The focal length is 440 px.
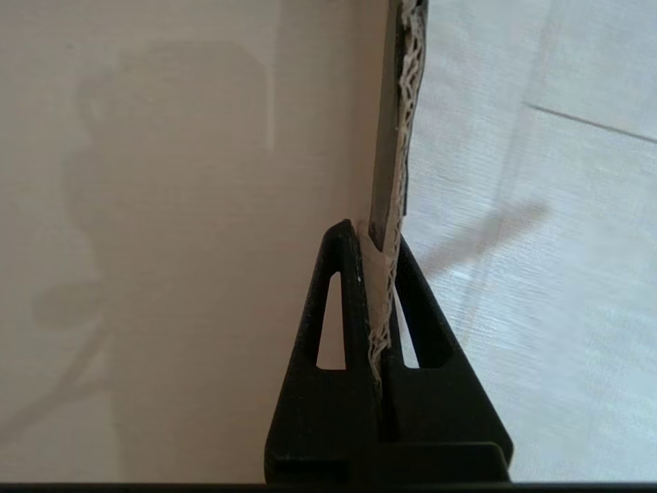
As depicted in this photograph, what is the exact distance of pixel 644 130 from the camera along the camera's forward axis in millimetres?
190

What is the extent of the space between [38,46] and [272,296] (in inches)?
5.71

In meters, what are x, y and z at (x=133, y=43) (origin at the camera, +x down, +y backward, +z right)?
(-0.085, -0.182, -0.082)

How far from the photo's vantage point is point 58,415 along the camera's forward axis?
19.9 centimetres

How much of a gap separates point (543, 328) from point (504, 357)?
2.2cm

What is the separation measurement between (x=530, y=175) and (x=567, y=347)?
8.0cm

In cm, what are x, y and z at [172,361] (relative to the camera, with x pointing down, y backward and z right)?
(5.3, -19.9, -7.2)

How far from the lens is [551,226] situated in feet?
0.637

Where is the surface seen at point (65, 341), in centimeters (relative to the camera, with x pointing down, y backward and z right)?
(4.3, -19.5, -11.9)

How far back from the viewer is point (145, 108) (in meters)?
0.186

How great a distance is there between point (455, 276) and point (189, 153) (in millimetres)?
129

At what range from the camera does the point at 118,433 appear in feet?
0.661

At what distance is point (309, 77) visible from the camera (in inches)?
7.33

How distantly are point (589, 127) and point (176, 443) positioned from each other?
9.24 inches

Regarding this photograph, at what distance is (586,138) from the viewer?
0.191 m

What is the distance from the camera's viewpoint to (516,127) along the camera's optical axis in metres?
0.190

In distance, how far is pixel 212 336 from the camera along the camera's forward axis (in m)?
0.198

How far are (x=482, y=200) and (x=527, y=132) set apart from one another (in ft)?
0.115
